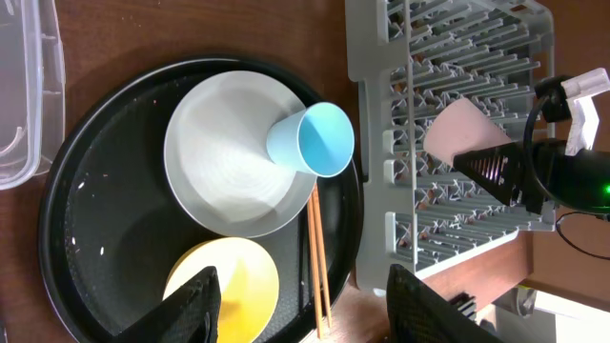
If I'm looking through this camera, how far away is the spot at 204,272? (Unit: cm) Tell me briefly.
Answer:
Along the camera's viewing axis, the spot at 204,272 is 8.6cm out.
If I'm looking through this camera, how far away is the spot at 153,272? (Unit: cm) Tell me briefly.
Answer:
Along the camera's viewing axis, the spot at 153,272 is 31.4cm out.
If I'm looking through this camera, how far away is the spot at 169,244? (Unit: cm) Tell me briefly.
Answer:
Along the camera's viewing axis, the spot at 169,244 is 32.3cm out.
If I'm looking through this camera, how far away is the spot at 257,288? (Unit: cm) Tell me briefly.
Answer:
Along the camera's viewing axis, the spot at 257,288 is 34.9cm out.
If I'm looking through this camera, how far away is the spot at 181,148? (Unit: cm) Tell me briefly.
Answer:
Along the camera's viewing axis, the spot at 181,148 is 32.5cm out.
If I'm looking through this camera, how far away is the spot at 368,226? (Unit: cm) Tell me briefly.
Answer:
Along the camera's viewing axis, the spot at 368,226 is 45.8cm out.
